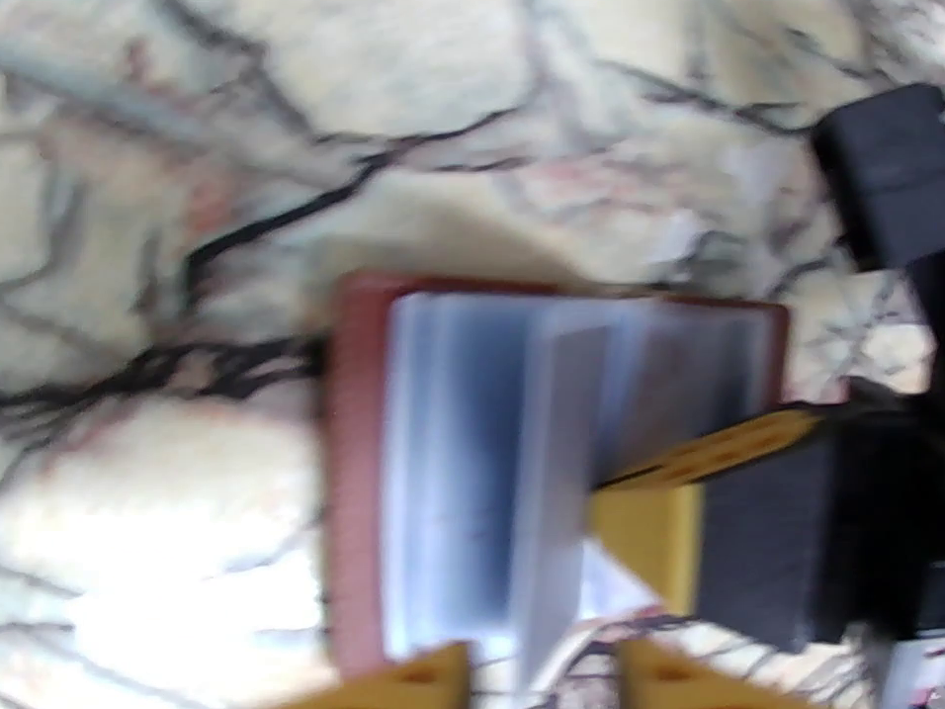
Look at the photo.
- is the gripper right of the dark card at x=691, y=373
- no
- How much approach distance remains between the fingertips and the dark card at x=691, y=373, in millimeters? Answer in a sentence.
- That'd be 107 mm.
